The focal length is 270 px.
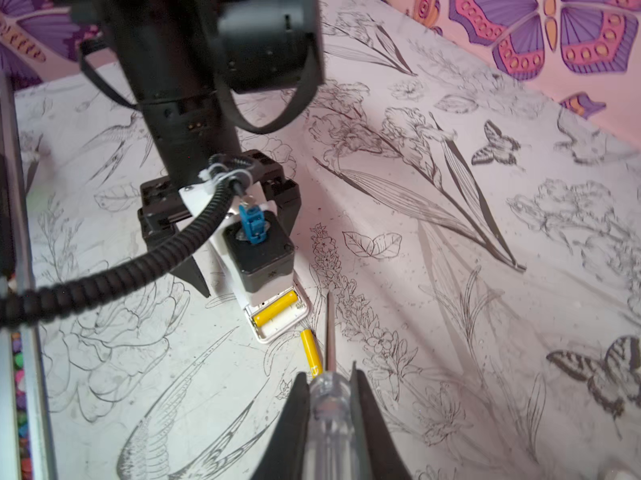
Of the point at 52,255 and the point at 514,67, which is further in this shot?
the point at 514,67

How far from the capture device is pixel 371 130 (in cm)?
38.7

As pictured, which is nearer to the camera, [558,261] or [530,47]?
[558,261]

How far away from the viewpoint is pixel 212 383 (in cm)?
24.0

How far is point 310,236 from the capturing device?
30.5 cm

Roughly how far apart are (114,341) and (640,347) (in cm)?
48.3

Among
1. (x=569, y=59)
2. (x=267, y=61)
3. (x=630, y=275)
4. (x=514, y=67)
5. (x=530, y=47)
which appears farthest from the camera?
(x=514, y=67)

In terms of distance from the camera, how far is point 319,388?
0.08 metres

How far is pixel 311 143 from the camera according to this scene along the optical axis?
378 mm

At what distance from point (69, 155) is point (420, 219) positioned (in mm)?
473

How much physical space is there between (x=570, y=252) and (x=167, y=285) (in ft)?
1.41

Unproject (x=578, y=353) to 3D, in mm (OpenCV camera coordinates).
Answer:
(233, 96, 240)

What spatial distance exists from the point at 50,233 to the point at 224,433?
0.29 meters

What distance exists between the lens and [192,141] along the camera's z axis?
7.08 inches

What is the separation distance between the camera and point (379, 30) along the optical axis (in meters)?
0.53

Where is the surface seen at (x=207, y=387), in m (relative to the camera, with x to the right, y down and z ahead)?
(-0.096, 0.118, 0.238)

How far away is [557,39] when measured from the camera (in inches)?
15.72

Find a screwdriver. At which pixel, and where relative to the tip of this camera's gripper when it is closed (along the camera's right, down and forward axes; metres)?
(327, 411), offset (0.000, -0.004, -0.020)
